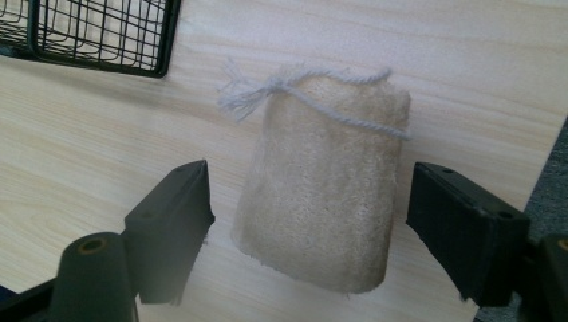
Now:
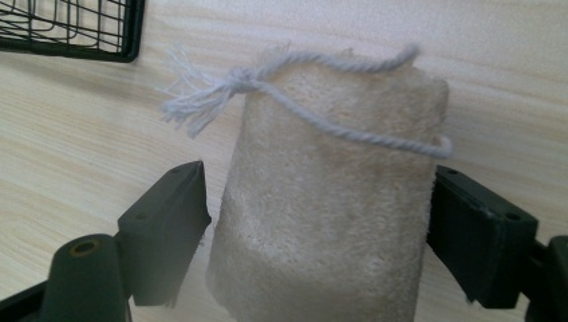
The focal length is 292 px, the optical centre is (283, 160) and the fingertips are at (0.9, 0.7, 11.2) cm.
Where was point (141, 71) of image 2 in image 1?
[169, 85]
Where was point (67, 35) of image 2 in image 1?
[110, 57]
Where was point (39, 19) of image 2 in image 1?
[88, 44]
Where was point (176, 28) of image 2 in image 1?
[199, 52]
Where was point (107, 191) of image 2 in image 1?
[135, 184]
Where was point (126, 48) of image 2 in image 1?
[158, 67]
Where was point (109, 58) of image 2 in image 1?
[143, 74]
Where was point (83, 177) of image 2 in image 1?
[114, 173]
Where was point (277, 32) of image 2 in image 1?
[278, 56]
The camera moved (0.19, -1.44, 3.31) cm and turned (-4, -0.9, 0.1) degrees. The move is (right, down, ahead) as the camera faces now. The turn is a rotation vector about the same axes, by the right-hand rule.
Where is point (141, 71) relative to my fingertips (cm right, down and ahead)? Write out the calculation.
Same point in image 1: (169, 85)
Lens distortion: small
Corrected for the turn = (169, 85) rotated by (4, 0.9, -0.1) degrees = (172, 64)
Shift in x = 172 - 141 = 31 px
Pixels from centre = 172 - 283 = -111 px
Depth = (focal length * move right - pixels from centre * move ahead) / shift = (292 * 0.19 - (-111) * 3.31) / 31 = (55.48 - (-367.41)) / 31 = 422.89 / 31 = 13.6 cm
Right of the camera = (x - centre x) * depth / focal length = (141 - 283) * 13.6 / 292 = -6.6 cm
Down from the camera = (y - centre y) * depth / focal length = (71 - 160) * 13.6 / 292 = -4.1 cm
Offset = (right, down, depth) - fingertips = (-6.6, -4.1, 13.6) - (0.9, 0.7, 11.2) = (-7.5, -4.8, 2.4) cm
Between the fingers? no
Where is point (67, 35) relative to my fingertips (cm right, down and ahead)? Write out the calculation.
Same point in image 1: (110, 57)
Lens distortion: small
Corrected for the turn = (110, 57) rotated by (4, 0.9, -0.1) degrees = (111, 35)
Shift in x = 111 - 67 = 44 px
Pixels from centre = 111 - 283 = -172 px
Depth = (focal length * move right - pixels from centre * move ahead) / shift = (292 * 0.19 - (-172) * 3.31) / 44 = (55.48 - (-569.32)) / 44 = 624.8 / 44 = 14.2 cm
Right of the camera = (x - centre x) * depth / focal length = (67 - 283) * 14.2 / 292 = -10.5 cm
Down from the camera = (y - centre y) * depth / focal length = (35 - 160) * 14.2 / 292 = -6.1 cm
Offset = (right, down, depth) - fingertips = (-10.5, -6.1, 14.2) - (0.9, 0.7, 11.2) = (-11.4, -6.8, 3.0) cm
Between the fingers? no
